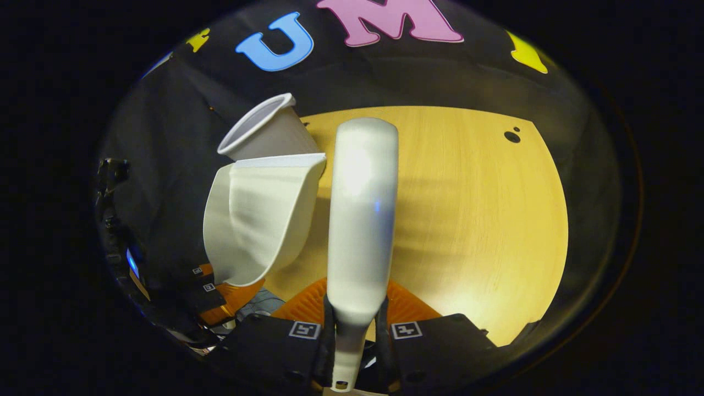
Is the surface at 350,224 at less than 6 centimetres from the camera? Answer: no
